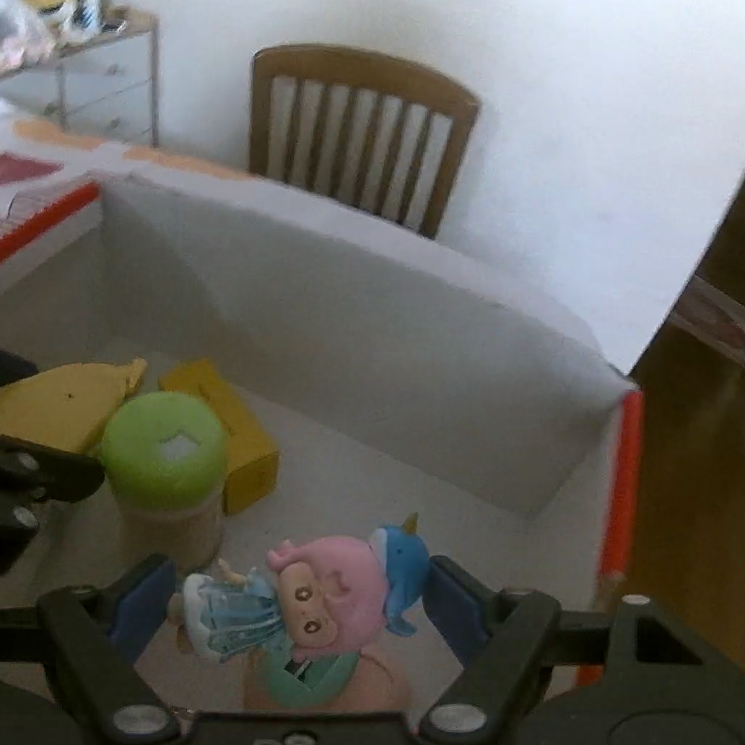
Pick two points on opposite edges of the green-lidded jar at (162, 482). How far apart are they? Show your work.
Physical size ≈ 4.0 cm
Endpoints: (109, 478), (223, 487)
Size in the image = √((223 - 109)² + (487 - 478)²) = 114 px
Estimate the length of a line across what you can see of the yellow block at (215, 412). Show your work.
Physical size ≈ 7.8 cm
Endpoints: (189, 362), (261, 498)
Size in the image = √((261 - 189)² + (498 - 362)²) = 154 px
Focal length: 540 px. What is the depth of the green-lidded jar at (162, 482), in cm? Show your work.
Distance = focal length × physical size / size in the image = 540 × 4.0 / 114 = 18.9 cm
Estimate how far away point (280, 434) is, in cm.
28.8
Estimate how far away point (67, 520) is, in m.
0.240
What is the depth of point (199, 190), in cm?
44.8
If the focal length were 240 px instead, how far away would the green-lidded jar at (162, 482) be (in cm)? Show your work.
Distance = focal length × physical size / size in the image = 240 × 4.0 / 114 = 8.4 cm
